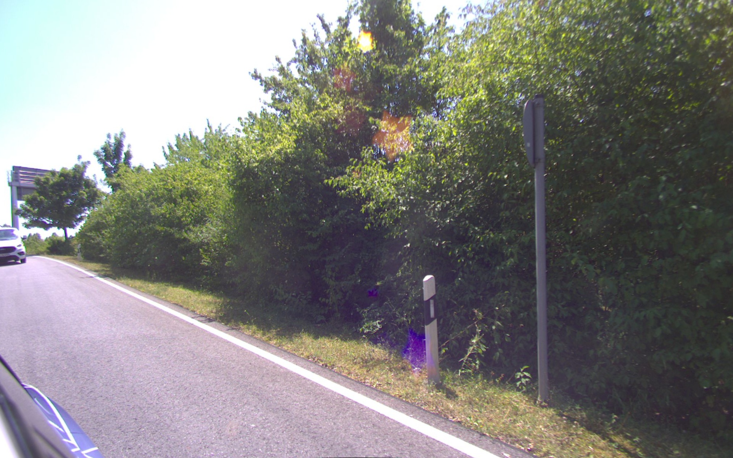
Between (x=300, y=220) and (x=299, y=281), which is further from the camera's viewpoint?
(x=299, y=281)

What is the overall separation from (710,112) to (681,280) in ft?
4.85

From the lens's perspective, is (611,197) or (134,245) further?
(134,245)

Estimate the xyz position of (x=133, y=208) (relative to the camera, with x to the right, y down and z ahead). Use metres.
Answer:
(-9.55, -0.78, 16.03)

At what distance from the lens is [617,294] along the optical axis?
3.92 metres

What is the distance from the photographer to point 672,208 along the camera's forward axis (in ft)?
10.8

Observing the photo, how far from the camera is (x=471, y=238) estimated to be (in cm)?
518

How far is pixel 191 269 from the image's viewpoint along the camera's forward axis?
1355 cm

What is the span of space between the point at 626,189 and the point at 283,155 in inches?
209

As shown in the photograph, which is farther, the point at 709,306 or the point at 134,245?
the point at 134,245

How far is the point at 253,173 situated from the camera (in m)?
8.48

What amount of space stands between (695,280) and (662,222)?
56 cm

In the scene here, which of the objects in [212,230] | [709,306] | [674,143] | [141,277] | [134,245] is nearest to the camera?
[709,306]

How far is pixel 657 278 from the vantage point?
13.7 ft

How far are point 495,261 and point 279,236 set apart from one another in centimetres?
535

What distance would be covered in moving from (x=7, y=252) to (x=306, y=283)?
70.8ft

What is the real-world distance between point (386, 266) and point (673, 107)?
15.7 ft

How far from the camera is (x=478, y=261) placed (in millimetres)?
4902

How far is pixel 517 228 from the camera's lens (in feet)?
13.9

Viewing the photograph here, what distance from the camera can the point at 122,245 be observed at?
52.3ft

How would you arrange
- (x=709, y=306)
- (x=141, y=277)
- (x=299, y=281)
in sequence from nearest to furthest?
(x=709, y=306), (x=299, y=281), (x=141, y=277)

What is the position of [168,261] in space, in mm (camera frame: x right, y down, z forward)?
(-6900, 1164, 13651)

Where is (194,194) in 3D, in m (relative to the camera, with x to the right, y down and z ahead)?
(-6.17, -1.20, 14.08)
